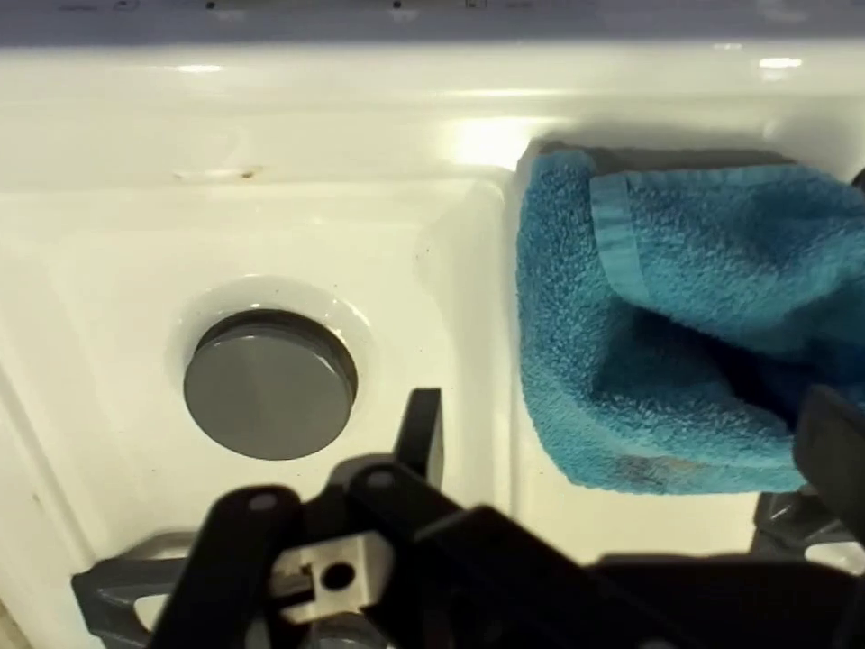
Operator: What does the round burner cap measure across?
Robot: Something like 0.08 metres.
